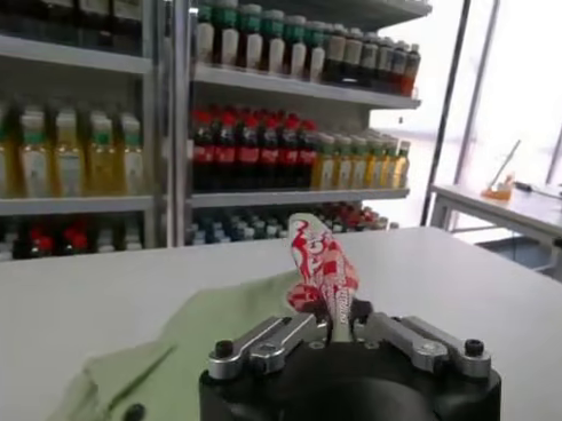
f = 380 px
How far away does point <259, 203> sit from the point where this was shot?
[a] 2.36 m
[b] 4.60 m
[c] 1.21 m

c

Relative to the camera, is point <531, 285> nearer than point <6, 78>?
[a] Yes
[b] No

a

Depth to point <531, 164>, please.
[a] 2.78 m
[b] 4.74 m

a

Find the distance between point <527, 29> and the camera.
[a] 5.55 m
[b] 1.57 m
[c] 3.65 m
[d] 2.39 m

d

